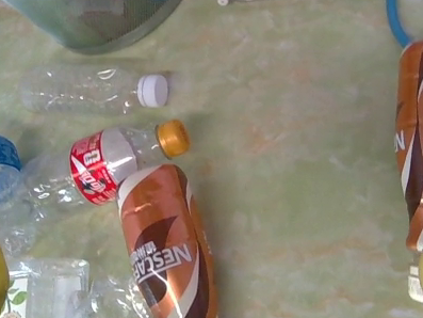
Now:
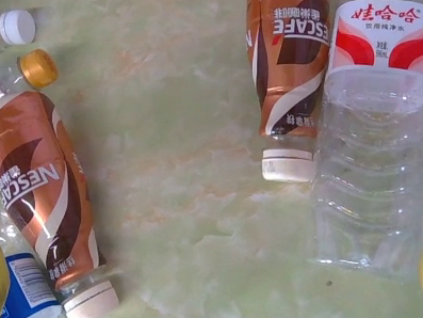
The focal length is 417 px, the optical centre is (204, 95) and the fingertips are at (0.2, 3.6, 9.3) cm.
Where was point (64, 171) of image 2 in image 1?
[196, 253]
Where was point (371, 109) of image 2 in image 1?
out of view
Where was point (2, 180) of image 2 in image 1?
[137, 254]
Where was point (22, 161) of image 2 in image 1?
[158, 238]
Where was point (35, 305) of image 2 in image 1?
out of view
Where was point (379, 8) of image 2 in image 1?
out of view
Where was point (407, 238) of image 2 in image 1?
out of view
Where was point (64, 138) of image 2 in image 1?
[195, 214]
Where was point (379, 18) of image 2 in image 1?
out of view
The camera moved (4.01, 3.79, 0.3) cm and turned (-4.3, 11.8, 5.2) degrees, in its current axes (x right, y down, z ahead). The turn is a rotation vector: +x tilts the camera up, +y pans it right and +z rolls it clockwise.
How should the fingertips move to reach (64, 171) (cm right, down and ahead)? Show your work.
Match in image 1: (196, 253)
Lens distortion: small
Without the rotation = (196, 253) rotated by (4.3, -11.8, -5.2) degrees = (123, 225)
Disparity in x = 123 - 64 = 59 px
Pixels from centre = 123 - 204 = -81 px
Depth = (focal length * move right - pixels from centre * move ahead) / disparity = (417 * 4.01 - (-81) * 0.3) / 59 = (1672.17 - (-24.3)) / 59 = 1696.47 / 59 = 28.8 cm
Right of the camera = (x - centre x) * depth / focal length = (64 - 204) * 28.8 / 417 = -9.7 cm
Down from the camera = (y - centre y) * depth / focal length = (171 - 95) * 28.8 / 417 = 5.2 cm
Offset = (right, down, depth) - fingertips = (-9.7, 5.2, 28.8) - (0.2, 3.6, 9.3) = (-9.9, 1.6, 19.5) cm
Between the fingers? no
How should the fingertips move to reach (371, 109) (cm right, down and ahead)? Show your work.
Match in image 1: out of view, so can't triangulate
Depth: about 23.6 cm
Right of the camera = (x - centre x) * depth / focal length = (371 - 204) * 23.6 / 417 = 9.5 cm
Down from the camera = (y - centre y) * depth / focal length = (109 - 95) * 23.6 / 417 = 0.8 cm
Offset = (right, down, depth) - fingertips = (9.5, 0.8, 23.6) - (0.2, 3.6, 9.3) = (9.3, -2.8, 14.3) cm
Between the fingers? no
